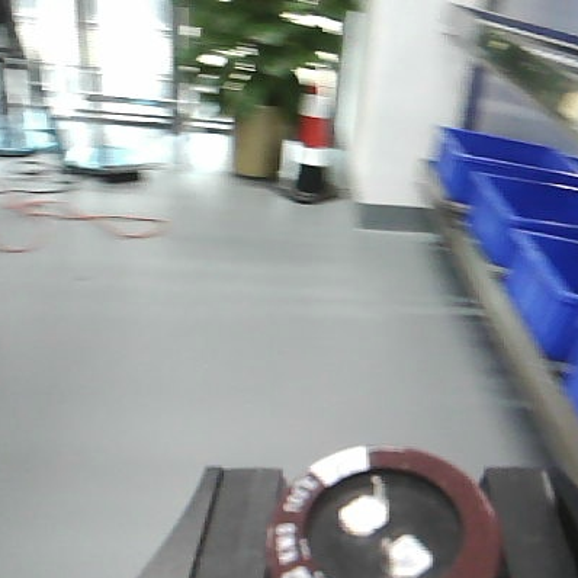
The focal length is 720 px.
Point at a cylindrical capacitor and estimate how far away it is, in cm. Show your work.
Position in the image: (387, 540)
Edges: (270, 572), (497, 572)
Size in the image = 497 − 270 = 227 px
Actual size ≈ 3.0 cm
Distance = focal length × actual size / size in the image = 720 × 3.0 / 227 = 9.5 cm
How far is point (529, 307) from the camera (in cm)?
178.5
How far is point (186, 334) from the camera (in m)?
1.949
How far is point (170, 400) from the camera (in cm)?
177.6
